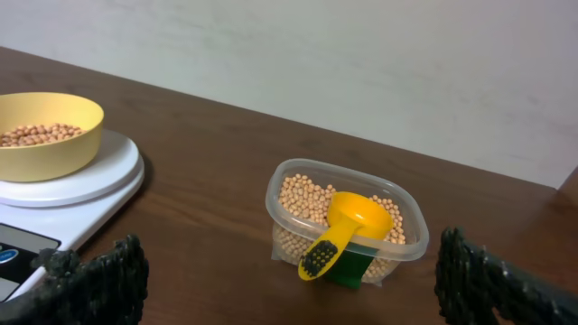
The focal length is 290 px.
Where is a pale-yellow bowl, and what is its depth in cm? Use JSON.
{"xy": [45, 162], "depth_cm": 25.4}
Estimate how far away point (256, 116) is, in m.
0.597
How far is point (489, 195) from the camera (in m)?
0.531
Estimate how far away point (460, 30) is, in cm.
52.0
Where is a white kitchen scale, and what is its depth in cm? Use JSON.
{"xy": [55, 210], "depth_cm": 27.3}
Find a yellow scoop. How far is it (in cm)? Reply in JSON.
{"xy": [358, 217], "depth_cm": 28.6}
